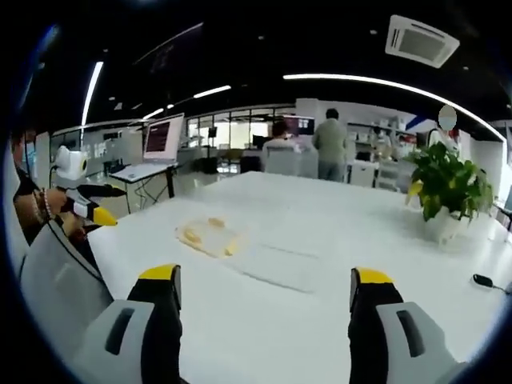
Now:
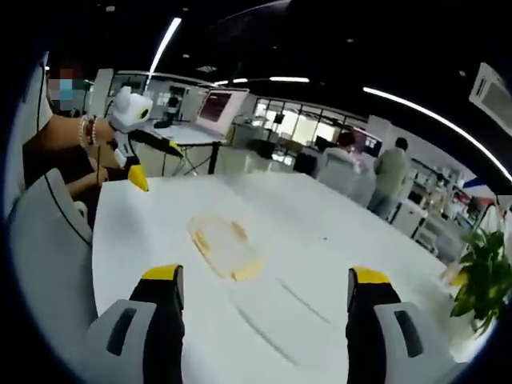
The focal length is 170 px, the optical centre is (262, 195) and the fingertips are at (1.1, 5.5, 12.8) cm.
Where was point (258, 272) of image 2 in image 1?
[244, 244]
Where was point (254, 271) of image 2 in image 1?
[240, 244]
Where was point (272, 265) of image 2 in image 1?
[253, 237]
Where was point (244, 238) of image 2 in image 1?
[222, 227]
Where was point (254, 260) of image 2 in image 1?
[235, 238]
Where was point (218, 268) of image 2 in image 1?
[212, 252]
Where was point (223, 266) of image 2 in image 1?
[215, 250]
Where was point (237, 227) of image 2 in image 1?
[214, 221]
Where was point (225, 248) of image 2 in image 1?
[211, 237]
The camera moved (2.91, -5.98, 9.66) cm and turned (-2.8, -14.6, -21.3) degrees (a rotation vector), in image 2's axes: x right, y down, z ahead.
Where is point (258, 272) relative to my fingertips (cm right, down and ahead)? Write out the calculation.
In image 1: (244, 244)
Lens distortion: too large to triangulate
Depth by eye ~ 31.9 cm
Right of the camera ~ -0.8 cm
Down from the camera ~ 15.7 cm
From the fingertips = (right, down, depth) - fingertips = (-0.8, 15.7, 31.9) - (1.1, 5.5, 12.8) = (-1.9, 10.2, 19.1) cm
Between the fingers? no
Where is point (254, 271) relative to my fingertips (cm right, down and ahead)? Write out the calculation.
In image 1: (240, 244)
Lens distortion: too large to triangulate
Depth by eye ~ 31.7 cm
Right of the camera ~ -1.7 cm
Down from the camera ~ 15.4 cm
From the fingertips = (right, down, depth) - fingertips = (-1.7, 15.4, 31.7) - (1.1, 5.5, 12.8) = (-2.8, 9.9, 18.9) cm
Between the fingers? no
